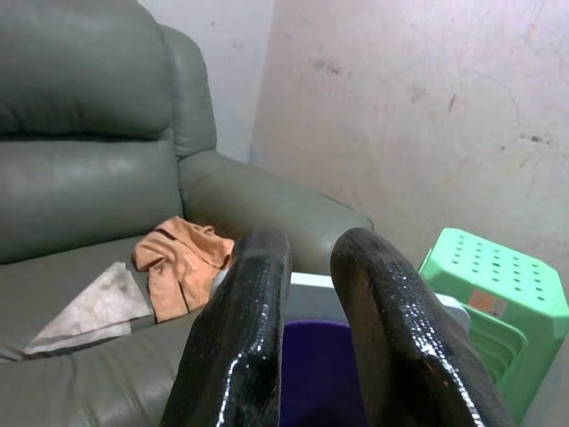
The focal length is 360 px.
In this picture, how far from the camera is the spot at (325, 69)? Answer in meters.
1.246

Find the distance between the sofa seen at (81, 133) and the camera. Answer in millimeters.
855

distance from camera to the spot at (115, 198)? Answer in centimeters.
85.6

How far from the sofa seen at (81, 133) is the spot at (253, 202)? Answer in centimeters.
44.3

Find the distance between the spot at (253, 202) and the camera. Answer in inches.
34.7

